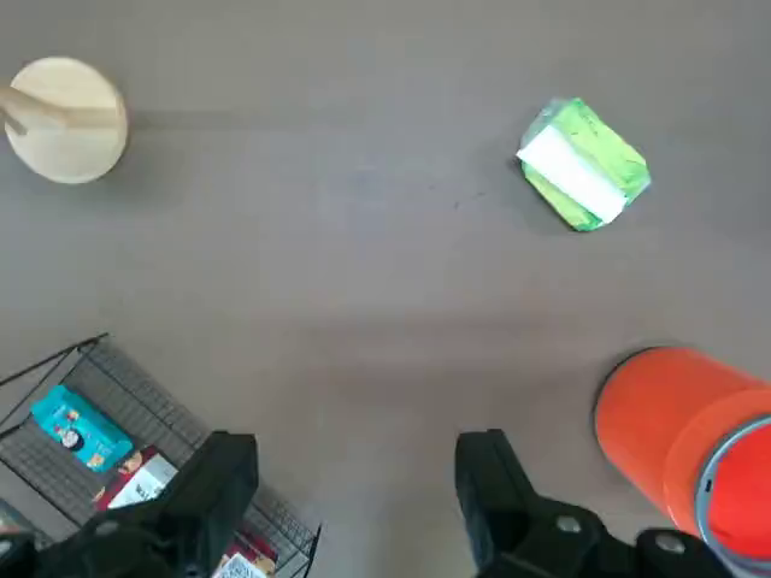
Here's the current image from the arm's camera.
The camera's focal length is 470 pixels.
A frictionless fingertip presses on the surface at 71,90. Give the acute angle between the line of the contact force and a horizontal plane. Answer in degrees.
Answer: 86
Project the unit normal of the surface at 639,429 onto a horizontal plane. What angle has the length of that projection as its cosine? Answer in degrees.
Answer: 0
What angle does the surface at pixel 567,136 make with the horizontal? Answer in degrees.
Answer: 12
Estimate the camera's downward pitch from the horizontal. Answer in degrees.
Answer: 83
